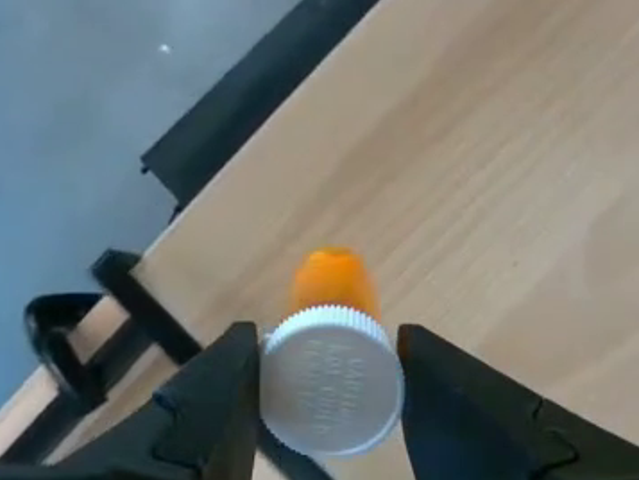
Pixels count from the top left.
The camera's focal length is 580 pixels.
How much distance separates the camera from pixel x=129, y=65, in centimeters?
approx. 129.4 centimeters
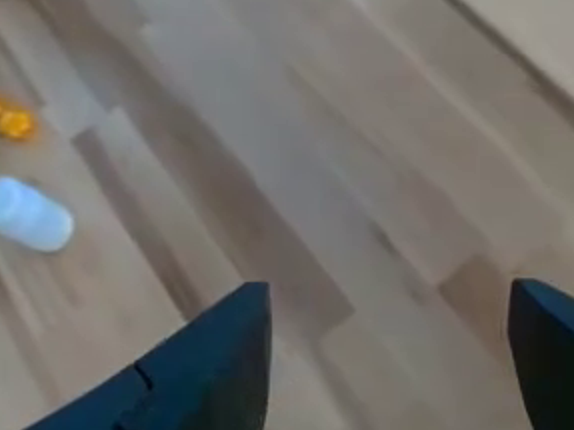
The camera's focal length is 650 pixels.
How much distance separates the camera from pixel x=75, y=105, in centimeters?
approx. 49.5 centimeters
